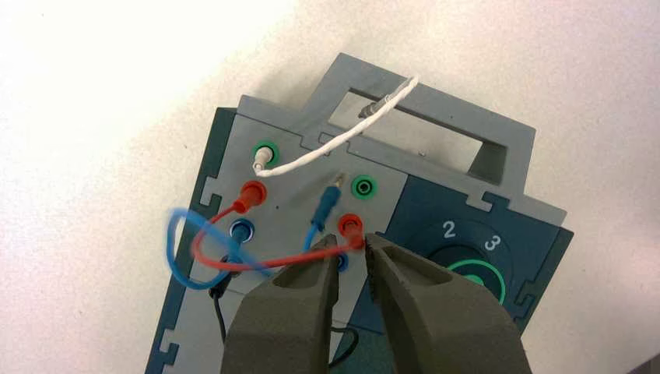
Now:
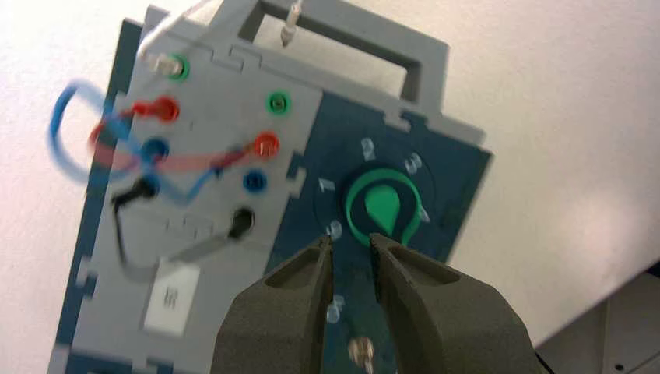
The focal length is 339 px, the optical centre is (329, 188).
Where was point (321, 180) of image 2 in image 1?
hidden
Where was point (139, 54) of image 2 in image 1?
[231, 141]
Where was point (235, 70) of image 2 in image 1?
[323, 155]
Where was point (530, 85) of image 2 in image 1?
[594, 141]
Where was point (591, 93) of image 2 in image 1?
[657, 149]
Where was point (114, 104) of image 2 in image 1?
[204, 190]
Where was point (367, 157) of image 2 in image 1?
[448, 239]
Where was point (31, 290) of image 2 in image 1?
[95, 335]
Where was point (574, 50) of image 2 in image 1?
[642, 106]
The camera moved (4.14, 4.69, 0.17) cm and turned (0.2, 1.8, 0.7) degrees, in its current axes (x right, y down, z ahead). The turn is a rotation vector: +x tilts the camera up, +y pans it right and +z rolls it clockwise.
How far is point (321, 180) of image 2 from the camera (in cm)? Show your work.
In image 1: hidden, so can't triangulate
Depth by eye ≈ 19.9 cm
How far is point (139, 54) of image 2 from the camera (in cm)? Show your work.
In image 1: (231, 141)
Lens distortion: small
Without the rotation = (231, 141) rotated by (-0.2, -1.8, -0.7) degrees = (219, 143)
Parallax in y = 143 - 54 = 89 px
Pixels from centre = 143 - 188 = -45 px
Depth = (focal length * move down - pixels from centre * move ahead) / parallax = (339 * 4.69 - (-45) * 0.17) / 89 = (1589.91 - (-7.65)) / 89 = 1597.56 / 89 = 18.0 cm
